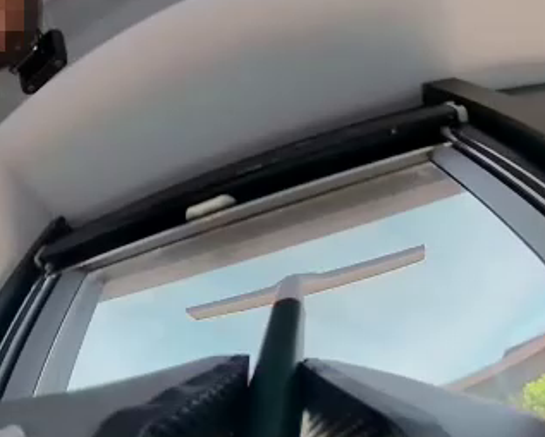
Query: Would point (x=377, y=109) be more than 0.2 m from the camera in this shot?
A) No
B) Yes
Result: B
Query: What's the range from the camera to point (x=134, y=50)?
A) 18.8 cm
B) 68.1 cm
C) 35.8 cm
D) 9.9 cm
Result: C
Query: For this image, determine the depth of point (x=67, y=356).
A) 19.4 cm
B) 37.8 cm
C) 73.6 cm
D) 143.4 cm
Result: B
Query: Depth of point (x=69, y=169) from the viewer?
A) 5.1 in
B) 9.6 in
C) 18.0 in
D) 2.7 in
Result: C
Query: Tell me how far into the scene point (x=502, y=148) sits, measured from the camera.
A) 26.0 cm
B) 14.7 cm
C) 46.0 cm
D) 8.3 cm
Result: A
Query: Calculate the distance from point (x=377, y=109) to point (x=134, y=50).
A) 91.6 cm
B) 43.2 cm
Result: B
